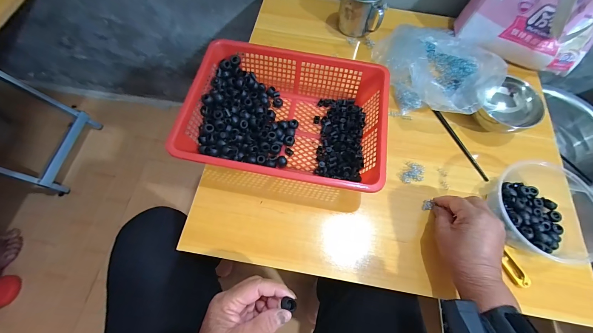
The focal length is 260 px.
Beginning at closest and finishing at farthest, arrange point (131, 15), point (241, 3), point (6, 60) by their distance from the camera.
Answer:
point (241, 3) → point (131, 15) → point (6, 60)

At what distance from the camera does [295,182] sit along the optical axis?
41.7 centimetres

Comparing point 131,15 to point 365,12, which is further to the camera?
point 131,15

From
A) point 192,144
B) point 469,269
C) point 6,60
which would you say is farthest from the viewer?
point 6,60

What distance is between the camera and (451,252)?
32.9cm

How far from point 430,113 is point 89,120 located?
3.748ft

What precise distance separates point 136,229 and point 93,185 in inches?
27.26

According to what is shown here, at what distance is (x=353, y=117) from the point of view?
0.441 meters

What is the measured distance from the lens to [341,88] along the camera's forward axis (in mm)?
463

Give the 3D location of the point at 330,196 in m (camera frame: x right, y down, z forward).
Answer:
(0.053, 0.048, 0.407)

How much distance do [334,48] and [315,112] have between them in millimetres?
174

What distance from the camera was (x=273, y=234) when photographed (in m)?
0.384

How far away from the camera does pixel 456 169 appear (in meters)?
0.433

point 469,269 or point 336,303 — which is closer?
point 469,269

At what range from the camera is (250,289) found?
11.35 inches

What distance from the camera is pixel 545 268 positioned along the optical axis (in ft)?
1.218

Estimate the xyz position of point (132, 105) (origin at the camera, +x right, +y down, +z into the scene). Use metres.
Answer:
(-0.664, -0.250, 1.051)

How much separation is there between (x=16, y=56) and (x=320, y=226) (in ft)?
4.215

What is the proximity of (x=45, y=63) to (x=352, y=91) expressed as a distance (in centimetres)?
115.2

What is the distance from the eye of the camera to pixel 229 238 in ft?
1.222

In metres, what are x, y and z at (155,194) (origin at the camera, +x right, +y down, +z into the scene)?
(-0.507, 0.101, 0.929)

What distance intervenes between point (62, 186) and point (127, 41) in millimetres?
536

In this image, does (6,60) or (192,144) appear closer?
(192,144)
